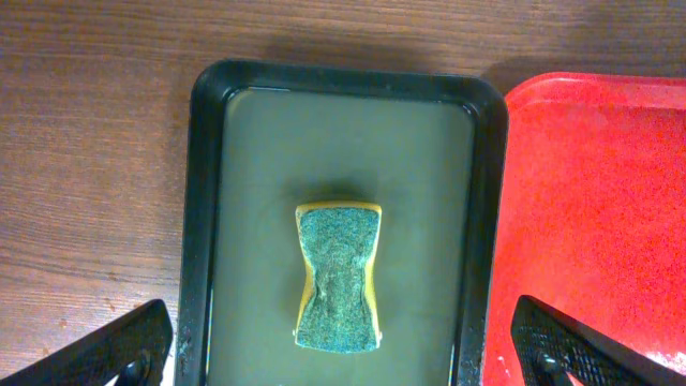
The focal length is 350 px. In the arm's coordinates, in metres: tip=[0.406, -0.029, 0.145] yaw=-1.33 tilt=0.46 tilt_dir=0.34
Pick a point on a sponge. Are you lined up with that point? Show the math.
Sponge: at (339, 224)
Going straight down, the gripper lands at: (352, 247)
Error right in the picture ≈ -0.008 m
Error up in the picture ≈ 0.014 m
Picture right, in the arm's axes = (cos(yaw), sin(yaw)) = (cos(-1.33), sin(-1.33)) = (0.238, -0.971)
Picture up, in the arm's axes = (-sin(yaw), cos(yaw)) = (0.971, 0.238)
Move = error right · picture right + error up · picture up = -0.008 · (0.238, -0.971) + 0.014 · (0.971, 0.238) = (0.012, 0.011) m
Target = tip + move = (0.406, -0.029) + (0.012, 0.011) = (0.418, -0.018) m
Distance to move = √(0.012² + 0.011²) = 0.016 m
Lined up (within 0.02 m)? 0.016 < 0.02, so yes
